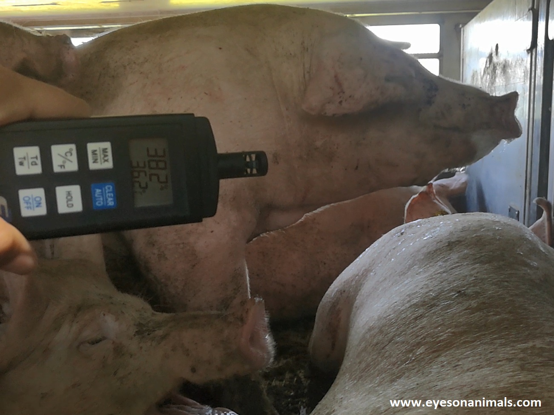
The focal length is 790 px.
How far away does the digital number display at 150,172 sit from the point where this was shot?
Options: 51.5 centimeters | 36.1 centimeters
36.1 centimeters
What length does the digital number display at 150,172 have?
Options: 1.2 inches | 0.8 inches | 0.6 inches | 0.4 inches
1.2 inches
